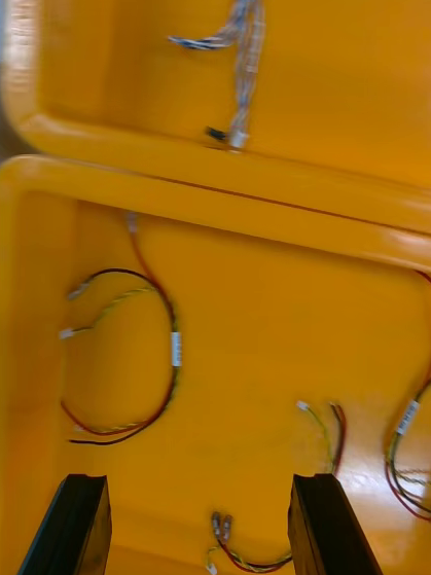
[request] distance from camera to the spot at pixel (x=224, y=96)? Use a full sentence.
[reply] The spot at pixel (x=224, y=96) appears at a camera distance of 21.7 centimeters.
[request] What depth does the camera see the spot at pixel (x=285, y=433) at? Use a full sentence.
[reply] The spot at pixel (x=285, y=433) is at a depth of 27.5 centimeters.
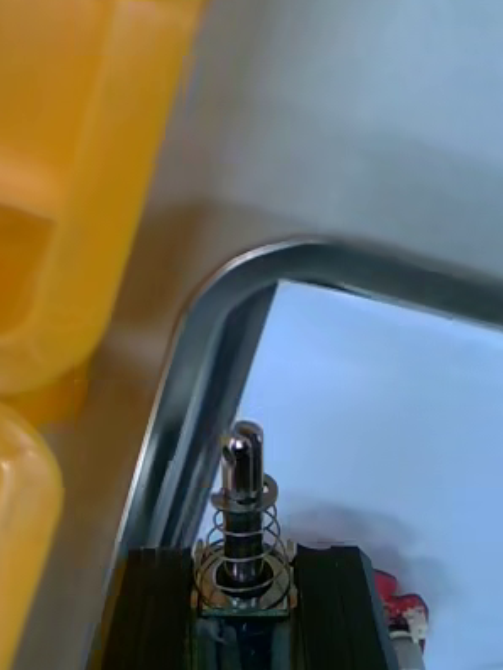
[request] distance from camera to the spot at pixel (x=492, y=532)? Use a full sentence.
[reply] The spot at pixel (x=492, y=532) appears at a camera distance of 25.5 centimeters.
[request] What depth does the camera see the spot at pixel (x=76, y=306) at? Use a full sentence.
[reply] The spot at pixel (x=76, y=306) is at a depth of 14.2 centimeters.
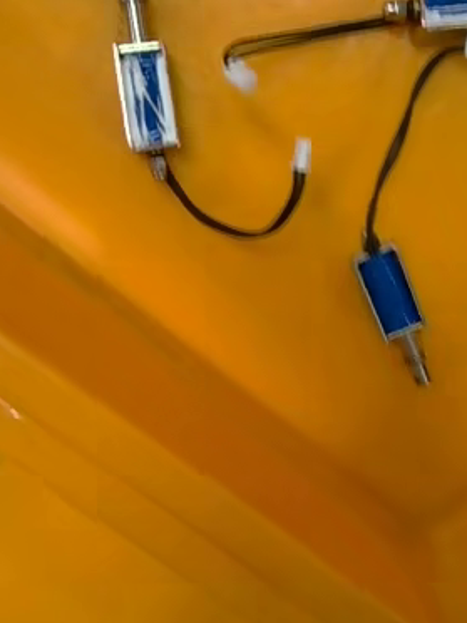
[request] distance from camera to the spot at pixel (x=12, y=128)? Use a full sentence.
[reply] The spot at pixel (x=12, y=128) appears at a camera distance of 22.0 centimeters.
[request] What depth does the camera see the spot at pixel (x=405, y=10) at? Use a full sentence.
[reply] The spot at pixel (x=405, y=10) is at a depth of 19.6 centimeters.
